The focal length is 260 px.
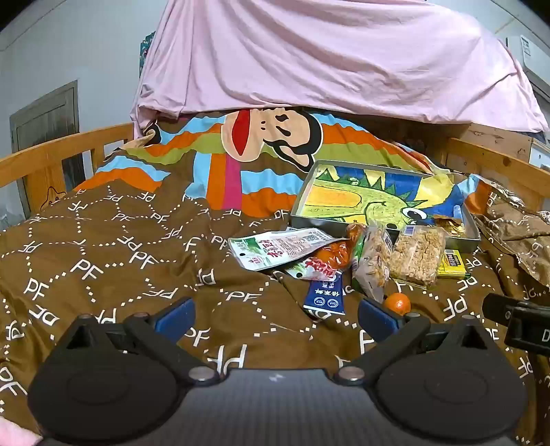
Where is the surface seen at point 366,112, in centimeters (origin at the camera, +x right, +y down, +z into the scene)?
(28.6, -40.0, 70.4)

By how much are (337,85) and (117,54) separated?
118.3 centimetres

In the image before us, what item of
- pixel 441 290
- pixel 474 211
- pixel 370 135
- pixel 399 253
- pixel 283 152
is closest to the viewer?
pixel 441 290

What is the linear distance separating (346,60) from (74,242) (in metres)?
0.855

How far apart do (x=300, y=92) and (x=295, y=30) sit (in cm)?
25.5

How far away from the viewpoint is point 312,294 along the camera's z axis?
0.286m

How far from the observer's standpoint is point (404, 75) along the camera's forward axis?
1.965 feet

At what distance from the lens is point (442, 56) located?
528 mm

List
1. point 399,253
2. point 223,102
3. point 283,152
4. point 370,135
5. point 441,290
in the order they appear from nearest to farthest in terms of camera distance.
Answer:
point 441,290 → point 399,253 → point 283,152 → point 370,135 → point 223,102

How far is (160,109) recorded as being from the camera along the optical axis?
29.52 inches

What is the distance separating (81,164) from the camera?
115.9 centimetres

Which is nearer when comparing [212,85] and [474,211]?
[474,211]

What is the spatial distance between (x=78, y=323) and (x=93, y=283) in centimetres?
20.1

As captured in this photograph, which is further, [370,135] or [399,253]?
[370,135]

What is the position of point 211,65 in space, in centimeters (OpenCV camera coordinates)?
(-25.1, -66.7, 79.6)

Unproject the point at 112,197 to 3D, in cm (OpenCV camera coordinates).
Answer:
(-30.8, -7.5, 40.1)

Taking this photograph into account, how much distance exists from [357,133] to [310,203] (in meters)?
0.332

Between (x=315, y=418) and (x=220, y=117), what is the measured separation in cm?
81.5

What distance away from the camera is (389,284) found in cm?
29.4

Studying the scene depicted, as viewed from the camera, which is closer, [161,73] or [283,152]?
[283,152]

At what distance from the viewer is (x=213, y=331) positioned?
0.208 meters

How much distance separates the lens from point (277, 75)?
2.466 feet

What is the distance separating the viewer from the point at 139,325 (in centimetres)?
8.1
